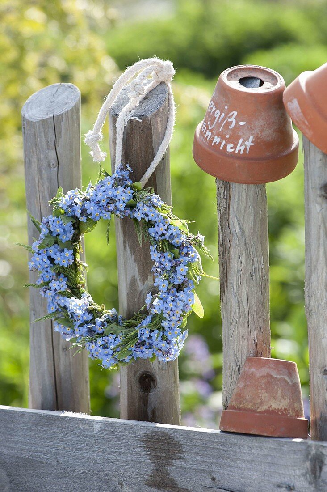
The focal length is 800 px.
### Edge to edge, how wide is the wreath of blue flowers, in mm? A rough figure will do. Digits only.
193

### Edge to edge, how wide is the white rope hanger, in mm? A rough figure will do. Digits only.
78

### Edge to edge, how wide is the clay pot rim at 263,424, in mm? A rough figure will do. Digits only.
87

